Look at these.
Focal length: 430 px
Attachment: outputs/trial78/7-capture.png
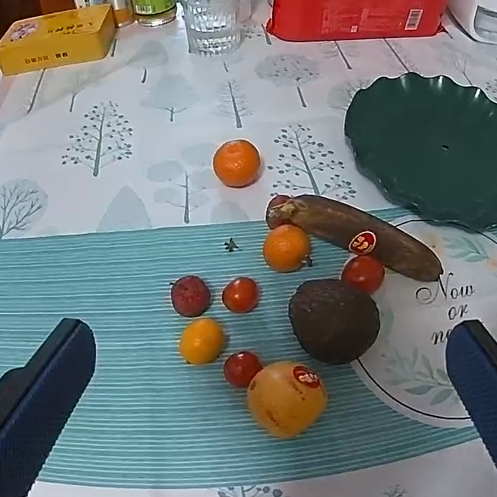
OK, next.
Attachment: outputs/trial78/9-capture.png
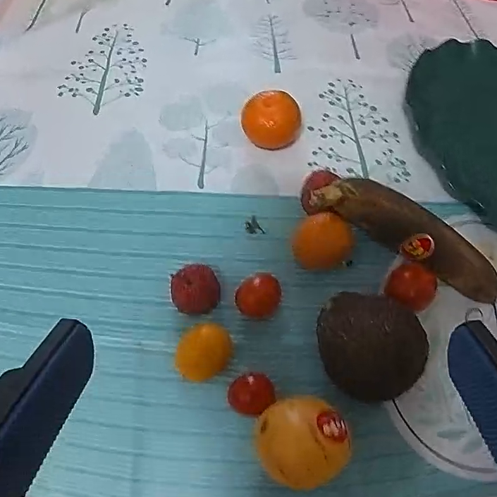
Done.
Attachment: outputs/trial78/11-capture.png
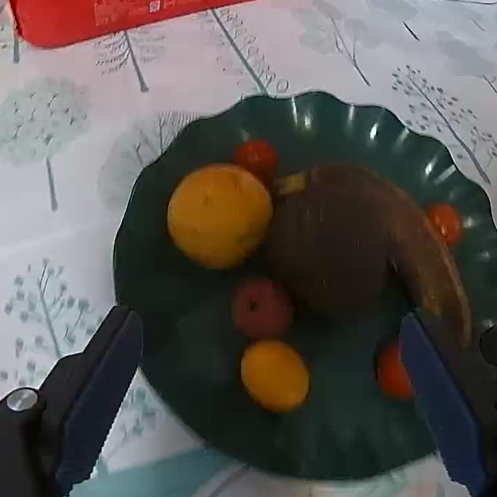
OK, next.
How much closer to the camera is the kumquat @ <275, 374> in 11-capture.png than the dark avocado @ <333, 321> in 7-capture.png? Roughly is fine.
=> 4 inches
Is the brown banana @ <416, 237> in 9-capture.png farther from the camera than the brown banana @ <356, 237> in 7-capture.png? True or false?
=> false
